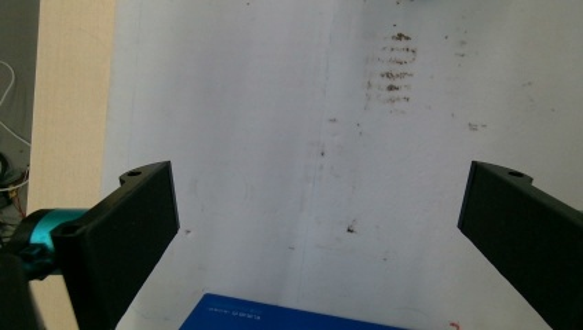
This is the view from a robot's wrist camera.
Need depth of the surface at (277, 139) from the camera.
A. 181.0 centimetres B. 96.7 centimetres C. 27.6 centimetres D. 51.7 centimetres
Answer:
C. 27.6 centimetres
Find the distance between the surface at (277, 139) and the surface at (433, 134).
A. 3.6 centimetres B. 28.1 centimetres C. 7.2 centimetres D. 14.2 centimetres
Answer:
D. 14.2 centimetres
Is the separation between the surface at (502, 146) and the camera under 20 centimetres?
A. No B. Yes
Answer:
A. No
